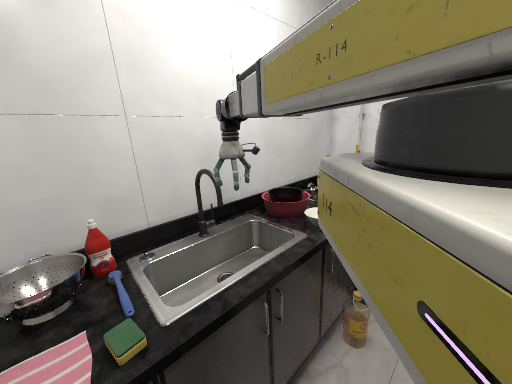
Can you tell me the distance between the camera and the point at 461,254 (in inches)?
2.85

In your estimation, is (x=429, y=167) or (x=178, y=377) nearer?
(x=429, y=167)

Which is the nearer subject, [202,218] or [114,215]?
[114,215]

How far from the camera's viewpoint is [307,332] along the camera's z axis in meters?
1.092

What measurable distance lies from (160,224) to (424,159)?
1.080m

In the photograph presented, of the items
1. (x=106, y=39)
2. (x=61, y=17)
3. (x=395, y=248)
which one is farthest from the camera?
(x=106, y=39)

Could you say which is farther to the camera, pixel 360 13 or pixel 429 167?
pixel 360 13

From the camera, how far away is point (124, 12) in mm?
802

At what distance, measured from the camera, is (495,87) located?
10.5 cm

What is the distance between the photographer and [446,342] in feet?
0.256

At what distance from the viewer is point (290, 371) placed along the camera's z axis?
3.385ft

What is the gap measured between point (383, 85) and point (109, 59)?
1007 millimetres

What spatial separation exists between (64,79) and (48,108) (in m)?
0.116

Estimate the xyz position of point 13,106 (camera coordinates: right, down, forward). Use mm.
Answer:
(-770, -271, 654)

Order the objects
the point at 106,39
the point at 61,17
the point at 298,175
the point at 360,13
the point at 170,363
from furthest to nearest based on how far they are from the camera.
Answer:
the point at 298,175, the point at 106,39, the point at 61,17, the point at 170,363, the point at 360,13

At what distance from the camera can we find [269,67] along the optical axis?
32.8cm

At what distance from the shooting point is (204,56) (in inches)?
41.12

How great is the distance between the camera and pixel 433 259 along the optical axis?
3.27 inches

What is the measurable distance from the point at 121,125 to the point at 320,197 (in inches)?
36.32

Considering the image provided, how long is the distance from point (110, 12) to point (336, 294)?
1.760 m

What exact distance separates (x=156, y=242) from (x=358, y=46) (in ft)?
3.544

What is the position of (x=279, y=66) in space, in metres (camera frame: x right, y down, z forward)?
(0.035, -0.185, 0.303)

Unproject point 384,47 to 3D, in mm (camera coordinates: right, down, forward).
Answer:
(104, -117, 167)
